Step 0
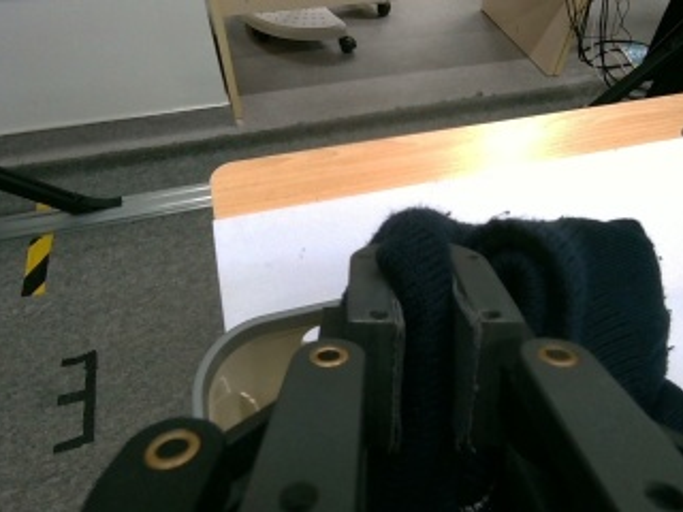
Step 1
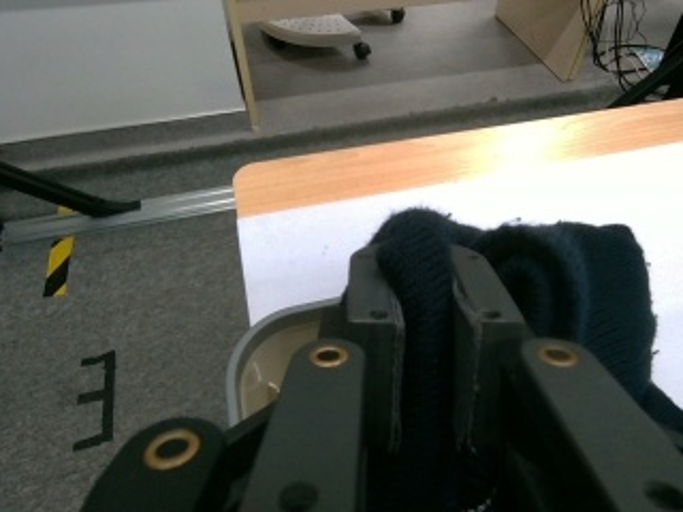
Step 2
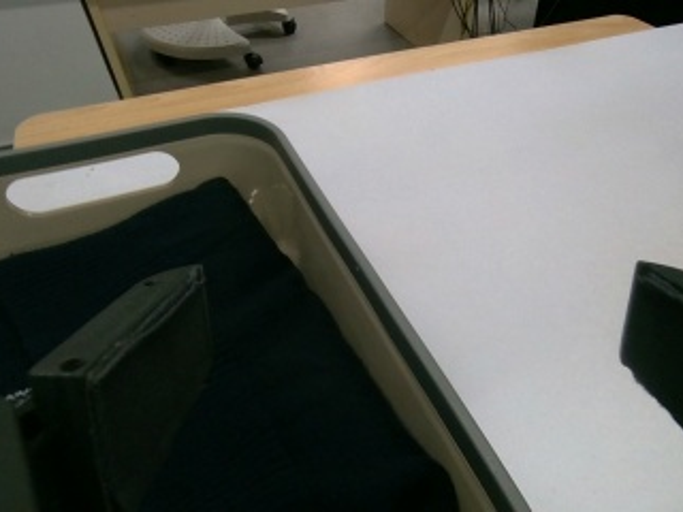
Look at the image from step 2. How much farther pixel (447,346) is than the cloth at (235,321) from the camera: 43 mm.
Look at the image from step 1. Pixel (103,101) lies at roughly 1328 mm from the camera.
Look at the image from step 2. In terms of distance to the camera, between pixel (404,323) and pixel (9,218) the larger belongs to pixel (9,218).
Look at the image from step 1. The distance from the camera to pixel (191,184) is 1349 mm.
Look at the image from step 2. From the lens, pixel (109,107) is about 477 mm away.
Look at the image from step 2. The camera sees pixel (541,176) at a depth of 364 mm.
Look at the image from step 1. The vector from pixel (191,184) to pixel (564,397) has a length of 1385 mm.
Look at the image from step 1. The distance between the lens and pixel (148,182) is 1353 mm.
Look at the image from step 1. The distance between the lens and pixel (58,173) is 1375 mm.
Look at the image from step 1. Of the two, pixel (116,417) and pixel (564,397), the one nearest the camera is pixel (564,397).
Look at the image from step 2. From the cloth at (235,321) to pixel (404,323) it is 88 mm.
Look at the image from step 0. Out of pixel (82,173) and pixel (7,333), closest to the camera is pixel (7,333).
